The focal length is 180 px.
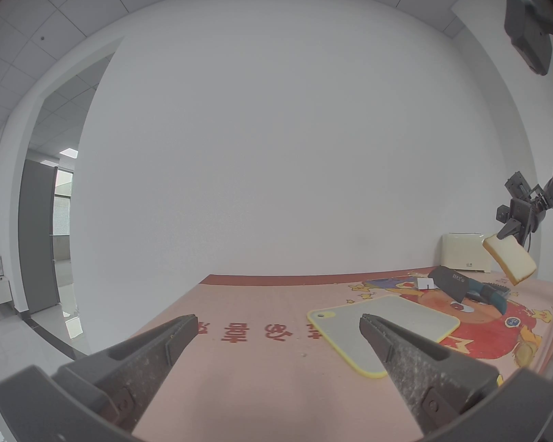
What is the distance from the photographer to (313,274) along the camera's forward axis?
63.4 cm

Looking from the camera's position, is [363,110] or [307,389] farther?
[363,110]

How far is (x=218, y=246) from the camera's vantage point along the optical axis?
625 mm

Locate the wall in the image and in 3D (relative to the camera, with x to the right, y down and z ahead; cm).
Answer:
(287, 140), at (4.2, -30.8, 64.9)

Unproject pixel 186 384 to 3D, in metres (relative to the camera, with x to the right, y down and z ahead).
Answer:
(-0.100, 0.178, 0.135)

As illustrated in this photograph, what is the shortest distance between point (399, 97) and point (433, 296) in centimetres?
89.3

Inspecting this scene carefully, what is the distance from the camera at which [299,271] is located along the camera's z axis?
24.90 inches

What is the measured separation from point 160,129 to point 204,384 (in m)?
0.849

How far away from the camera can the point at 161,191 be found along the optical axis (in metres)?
0.621

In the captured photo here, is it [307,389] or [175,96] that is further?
[175,96]

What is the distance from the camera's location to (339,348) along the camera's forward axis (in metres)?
0.210

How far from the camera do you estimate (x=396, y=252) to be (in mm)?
653

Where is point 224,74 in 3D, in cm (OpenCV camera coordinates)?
(-22.5, -64.1, 63.4)

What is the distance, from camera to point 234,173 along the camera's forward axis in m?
0.637

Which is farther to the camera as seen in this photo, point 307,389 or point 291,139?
point 291,139

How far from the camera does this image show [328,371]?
0.166 metres

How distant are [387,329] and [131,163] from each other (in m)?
0.922

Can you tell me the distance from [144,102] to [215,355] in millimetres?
1013
